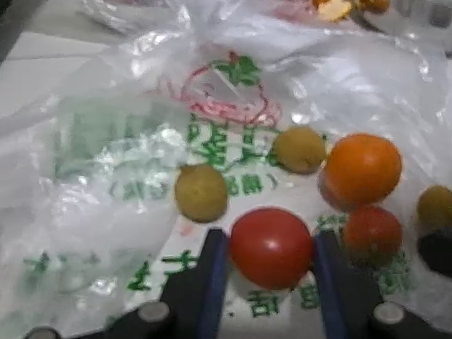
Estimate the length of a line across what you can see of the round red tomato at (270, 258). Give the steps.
Physical size: about 2.7 cm
Edge pixels: (269, 290), (272, 206)
Size in pixels = sqrt((272 - 269)^2 + (290 - 206)^2) = 84 px
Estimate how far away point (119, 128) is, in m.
0.192
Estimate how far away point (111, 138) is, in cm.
19.0
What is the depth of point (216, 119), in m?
0.220
